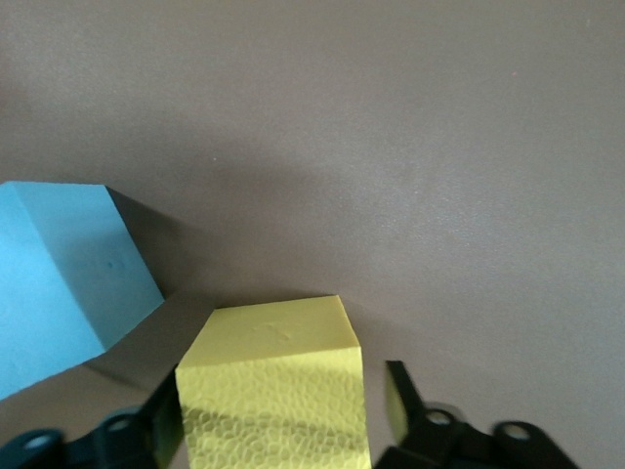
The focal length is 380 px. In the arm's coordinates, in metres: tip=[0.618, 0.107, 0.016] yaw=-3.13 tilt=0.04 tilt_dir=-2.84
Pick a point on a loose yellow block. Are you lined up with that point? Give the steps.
Loose yellow block: pixel (274, 392)
Spot straight below the gripper: (289, 373)
Error right in the picture ≈ -0.004 m
Error up in the picture ≈ 0.014 m, after correcting for the viewing angle (in raw pixels, the point is below the landing spot)
Picture right, in the arm's axes = (cos(yaw), sin(yaw)) = (cos(-3.13), sin(-3.13)) = (-1.000, -0.012)
Picture up, in the arm's axes = (-sin(yaw), cos(yaw)) = (0.012, -1.000)
Move = error right × picture right + error up × picture up = -0.004 × (-1.000, -0.012) + 0.014 × (0.012, -1.000) = (0.004, -0.014) m
New position = tip + move = (0.618, 0.107) + (0.004, -0.014) = (0.622, 0.093) m
Length of the move = √(0.004² + (-0.014)²) = 0.015 m
Lined up (within 0.02 m)? 0.015 < 0.02, so yes
